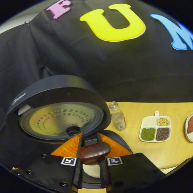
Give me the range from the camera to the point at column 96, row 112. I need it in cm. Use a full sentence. In camera coordinates, the point at column 96, row 112 has a depth of 19.1 cm.
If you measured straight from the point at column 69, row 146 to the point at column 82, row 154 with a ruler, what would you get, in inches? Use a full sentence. The vector from the point at column 69, row 146 to the point at column 82, row 154 has a length of 1.2 in.
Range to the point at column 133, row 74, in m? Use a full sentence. Relative to the camera, the point at column 133, row 74 sits at a depth of 0.434 m.
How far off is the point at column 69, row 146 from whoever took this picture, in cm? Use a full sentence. The point at column 69, row 146 appears at a camera distance of 8.7 cm.
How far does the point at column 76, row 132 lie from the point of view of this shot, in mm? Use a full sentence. The camera is separated from the point at column 76, row 132 by 210 mm.
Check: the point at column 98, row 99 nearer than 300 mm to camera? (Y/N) Y.
